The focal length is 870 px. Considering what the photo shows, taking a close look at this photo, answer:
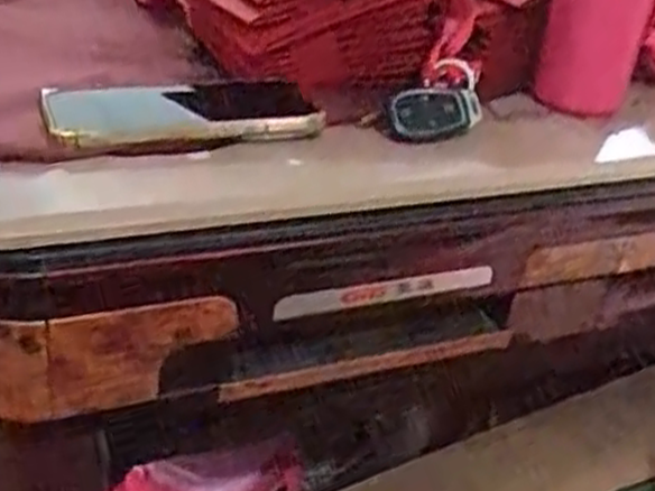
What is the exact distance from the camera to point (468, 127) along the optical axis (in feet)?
1.834

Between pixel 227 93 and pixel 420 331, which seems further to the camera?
pixel 227 93

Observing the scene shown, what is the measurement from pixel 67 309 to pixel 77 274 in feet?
0.067

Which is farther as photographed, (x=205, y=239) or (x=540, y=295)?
(x=540, y=295)

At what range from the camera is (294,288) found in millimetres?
493

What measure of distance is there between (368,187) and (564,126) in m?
0.176

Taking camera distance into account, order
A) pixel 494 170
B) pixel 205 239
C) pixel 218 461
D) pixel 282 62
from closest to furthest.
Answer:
pixel 205 239, pixel 494 170, pixel 282 62, pixel 218 461

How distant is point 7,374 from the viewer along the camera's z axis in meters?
0.466

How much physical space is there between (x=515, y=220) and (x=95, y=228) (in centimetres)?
25.2

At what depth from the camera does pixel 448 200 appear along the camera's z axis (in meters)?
0.523

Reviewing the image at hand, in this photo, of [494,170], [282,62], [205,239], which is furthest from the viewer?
[282,62]

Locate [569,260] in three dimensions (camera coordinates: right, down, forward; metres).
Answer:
(0.158, 0.010, 0.575)

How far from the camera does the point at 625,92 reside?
62.9cm

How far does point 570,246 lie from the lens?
56.8 centimetres

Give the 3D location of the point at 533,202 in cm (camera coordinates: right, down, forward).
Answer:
(12.6, -2.6, 54.0)

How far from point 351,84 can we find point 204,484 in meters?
0.631

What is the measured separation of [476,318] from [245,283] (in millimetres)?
171

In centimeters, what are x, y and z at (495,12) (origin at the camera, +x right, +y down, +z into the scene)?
(11.4, -15.8, 59.8)

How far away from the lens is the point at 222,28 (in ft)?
2.306

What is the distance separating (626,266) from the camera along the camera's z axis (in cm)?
60.0

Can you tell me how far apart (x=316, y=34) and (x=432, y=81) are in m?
0.092

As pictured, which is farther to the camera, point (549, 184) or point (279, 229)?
point (549, 184)

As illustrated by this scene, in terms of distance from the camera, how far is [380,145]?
1.762 feet
